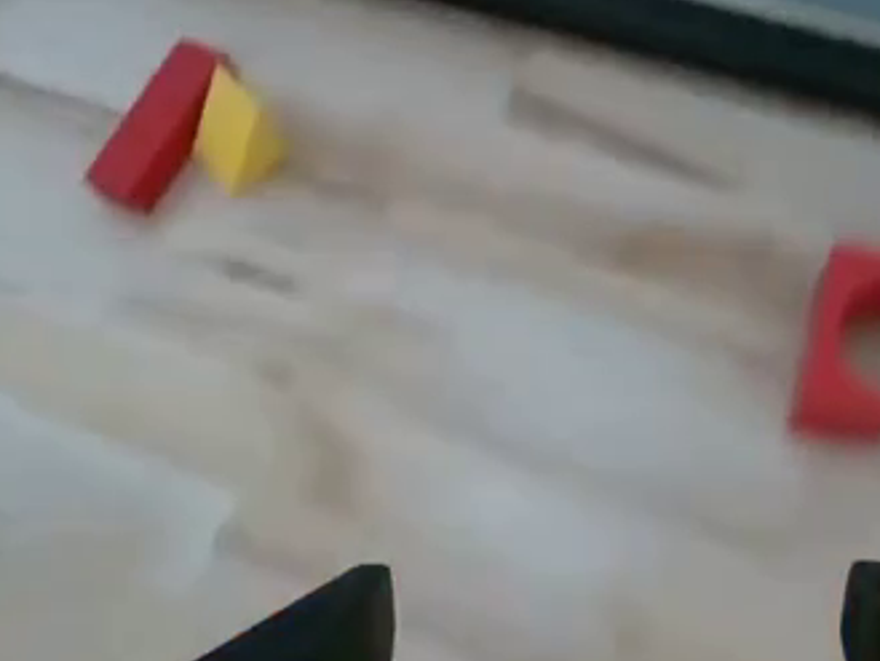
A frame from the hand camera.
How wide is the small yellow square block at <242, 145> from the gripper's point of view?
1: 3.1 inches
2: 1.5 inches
2: 1.5 inches
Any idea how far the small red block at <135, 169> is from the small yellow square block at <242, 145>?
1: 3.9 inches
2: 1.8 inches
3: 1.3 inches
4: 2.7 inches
2: 1.8 inches
